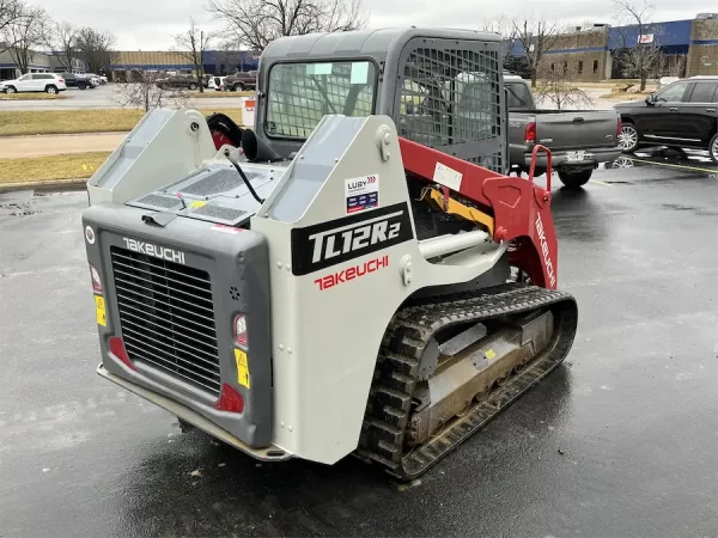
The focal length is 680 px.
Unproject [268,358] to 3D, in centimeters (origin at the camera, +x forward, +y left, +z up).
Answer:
(301, 40, -40)

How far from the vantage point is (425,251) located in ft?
12.0

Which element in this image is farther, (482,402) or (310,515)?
(482,402)

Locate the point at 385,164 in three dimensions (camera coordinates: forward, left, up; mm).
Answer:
(3148, -126, 488)

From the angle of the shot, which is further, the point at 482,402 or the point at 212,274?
the point at 482,402

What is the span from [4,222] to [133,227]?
7852 mm

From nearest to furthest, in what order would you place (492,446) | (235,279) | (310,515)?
(235,279) → (310,515) → (492,446)

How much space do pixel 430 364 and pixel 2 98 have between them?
41.4 m

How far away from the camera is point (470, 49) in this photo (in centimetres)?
420

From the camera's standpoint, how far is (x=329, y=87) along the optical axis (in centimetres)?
417

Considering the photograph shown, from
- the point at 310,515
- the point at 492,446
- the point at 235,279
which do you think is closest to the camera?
the point at 235,279

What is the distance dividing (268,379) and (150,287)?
0.85 meters

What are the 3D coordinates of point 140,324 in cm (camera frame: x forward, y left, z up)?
(357, 116, -29)

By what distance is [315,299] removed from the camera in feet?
9.59

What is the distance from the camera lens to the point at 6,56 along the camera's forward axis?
2970 inches

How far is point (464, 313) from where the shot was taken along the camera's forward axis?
385 centimetres

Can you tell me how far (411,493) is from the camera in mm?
3600

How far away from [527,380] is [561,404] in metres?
0.29

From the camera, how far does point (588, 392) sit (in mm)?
4758

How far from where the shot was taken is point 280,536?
3254mm

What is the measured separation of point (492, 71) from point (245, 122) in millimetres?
10507

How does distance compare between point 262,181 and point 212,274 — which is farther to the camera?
point 262,181

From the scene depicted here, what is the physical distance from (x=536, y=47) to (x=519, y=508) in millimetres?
37713
